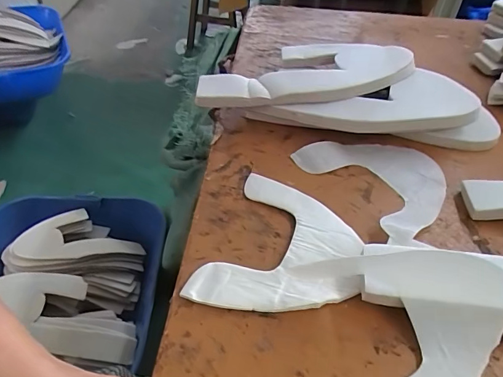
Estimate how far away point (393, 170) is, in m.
0.506
